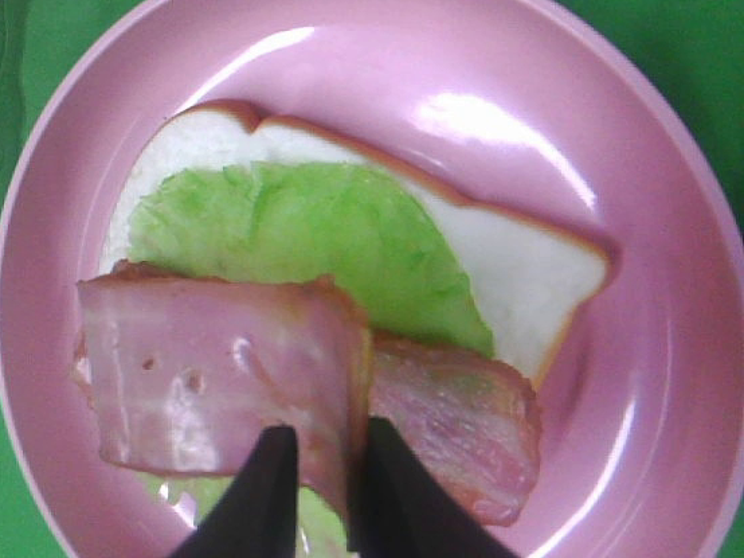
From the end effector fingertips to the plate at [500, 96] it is 109 millimetres.
